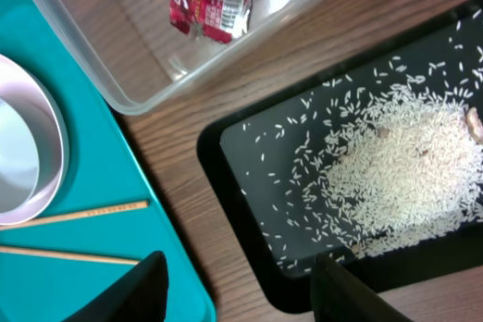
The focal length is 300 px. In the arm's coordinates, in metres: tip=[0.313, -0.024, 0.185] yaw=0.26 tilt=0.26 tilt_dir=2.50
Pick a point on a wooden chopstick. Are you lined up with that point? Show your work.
Wooden chopstick: at (136, 205)
Where the gripper would land: (272, 150)
Offset right in the picture ~ -0.141 m
Offset up in the picture ~ -0.065 m
Picture right, in the arm's axes = (cos(yaw), sin(yaw)) = (cos(0.26), sin(0.26)) = (0.966, 0.257)
Picture up, in the arm's axes = (-sin(yaw), cos(yaw)) = (-0.257, 0.966)
Move = offset right * picture right + offset up * picture up = -0.141 * (0.966, 0.257) + (-0.065) * (-0.257, 0.966) = (-0.120, -0.099) m
Target = tip + move = (0.313, -0.024) + (-0.120, -0.099) = (0.193, -0.123) m
Distance to move = sqrt((-0.120)**2 + (-0.099)**2) = 0.156 m
Lined up (within 0.02 m)? 0.156 >= 0.02, so no
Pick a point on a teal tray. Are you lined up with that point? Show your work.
Teal tray: at (25, 290)
Where the gripper would land: (272, 150)
Offset right in the picture ~ -0.304 m
Offset up in the picture ~ -0.191 m
Picture right, in the arm's axes = (cos(yaw), sin(yaw)) = (cos(0.26), sin(0.26)) = (0.966, 0.257)
Picture up, in the arm's axes = (-sin(yaw), cos(yaw)) = (-0.257, 0.966)
Move = offset right * picture right + offset up * picture up = -0.304 * (0.966, 0.257) + (-0.191) * (-0.257, 0.966) = (-0.245, -0.263) m
Target = tip + move = (0.313, -0.024) + (-0.245, -0.263) = (0.068, -0.287) m
Distance to move = sqrt((-0.245)**2 + (-0.263)**2) = 0.359 m
Lined up (within 0.02 m)? 0.359 >= 0.02, so no
